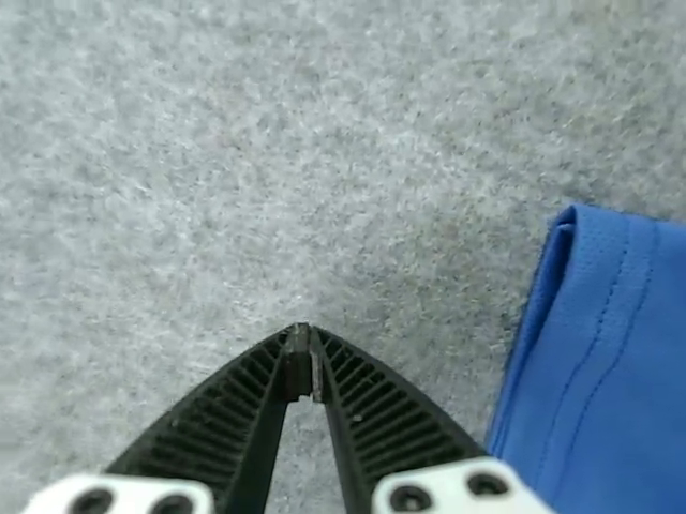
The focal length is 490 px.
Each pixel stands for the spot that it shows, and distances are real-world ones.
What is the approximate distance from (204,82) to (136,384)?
0.280ft

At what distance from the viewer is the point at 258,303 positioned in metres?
0.132

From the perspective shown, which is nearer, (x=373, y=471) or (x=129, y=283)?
(x=373, y=471)

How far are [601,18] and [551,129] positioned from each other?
0.085 feet

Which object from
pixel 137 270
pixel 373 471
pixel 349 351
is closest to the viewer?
pixel 373 471

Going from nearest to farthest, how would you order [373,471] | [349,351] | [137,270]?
[373,471] < [349,351] < [137,270]

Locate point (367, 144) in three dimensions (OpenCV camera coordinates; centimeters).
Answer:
(0.9, -2.7, 12.0)

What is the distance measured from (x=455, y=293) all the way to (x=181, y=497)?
0.272 ft

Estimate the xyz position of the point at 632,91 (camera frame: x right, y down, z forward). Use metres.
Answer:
(0.071, -0.038, 0.114)

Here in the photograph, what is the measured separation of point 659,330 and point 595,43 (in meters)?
0.068

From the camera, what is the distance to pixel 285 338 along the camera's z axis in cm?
11.9

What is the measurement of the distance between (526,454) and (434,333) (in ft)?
0.131

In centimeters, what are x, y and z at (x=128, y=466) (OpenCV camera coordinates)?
(-3.2, 3.4, 7.7)

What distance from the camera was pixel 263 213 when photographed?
12.6cm

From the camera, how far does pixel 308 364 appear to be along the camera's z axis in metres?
0.113

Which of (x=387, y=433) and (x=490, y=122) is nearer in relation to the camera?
(x=387, y=433)

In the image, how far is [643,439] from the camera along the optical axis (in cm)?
12.6

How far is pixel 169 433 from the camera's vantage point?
0.280 feet

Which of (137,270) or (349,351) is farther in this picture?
(137,270)

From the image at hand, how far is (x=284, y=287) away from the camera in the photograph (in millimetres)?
130

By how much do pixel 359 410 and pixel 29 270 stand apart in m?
0.100

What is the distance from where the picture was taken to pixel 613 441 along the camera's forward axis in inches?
4.98

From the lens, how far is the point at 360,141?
0.120 m
